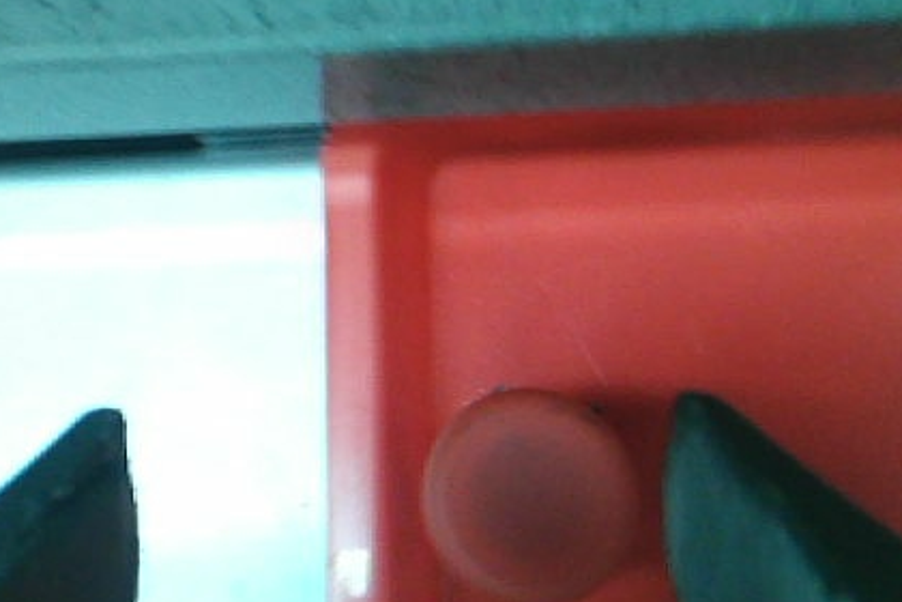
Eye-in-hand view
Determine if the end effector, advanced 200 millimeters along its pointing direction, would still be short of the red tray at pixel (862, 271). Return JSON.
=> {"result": false}
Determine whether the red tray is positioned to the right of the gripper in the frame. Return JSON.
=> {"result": true}
